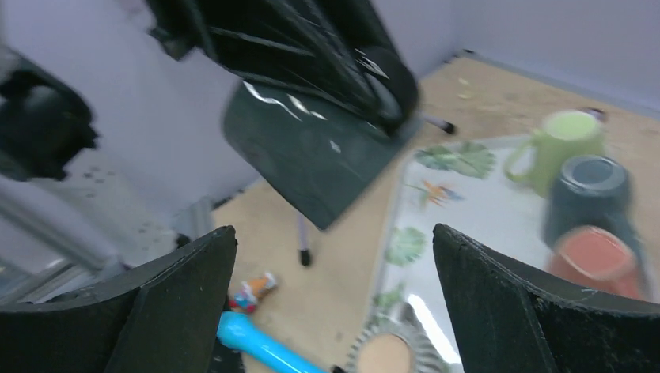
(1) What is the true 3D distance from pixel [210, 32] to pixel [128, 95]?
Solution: Roughly 0.631 m.
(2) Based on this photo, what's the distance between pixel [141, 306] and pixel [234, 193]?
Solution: Best guess: 0.811 m.
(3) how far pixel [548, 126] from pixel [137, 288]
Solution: It's about 0.486 m.
